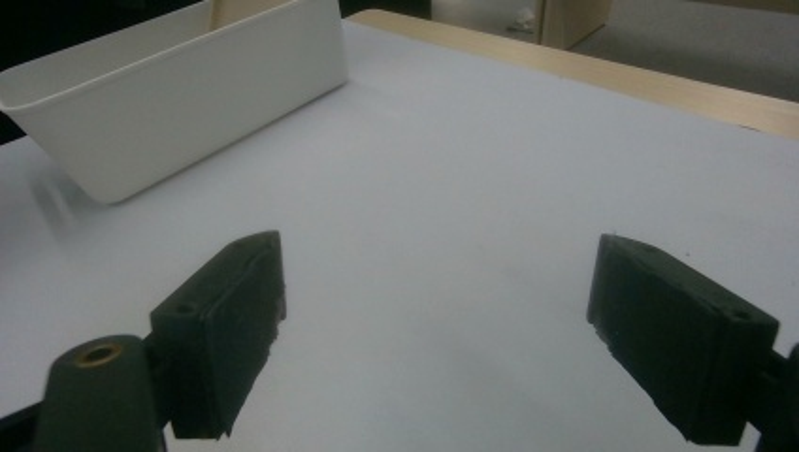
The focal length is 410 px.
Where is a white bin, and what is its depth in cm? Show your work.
Location: (130, 102)
Endpoints: (39, 143), (341, 38)
Size in the image = sqrt((341 - 39)^2 + (143 - 38)^2) = 320 px
Actual size ≈ 25.4 cm
Depth = focal length * actual size / size in the image = 410 * 25.4 / 320 = 32.5 cm
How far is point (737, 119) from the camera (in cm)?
34.5
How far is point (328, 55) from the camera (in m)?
0.391
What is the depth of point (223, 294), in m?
0.069
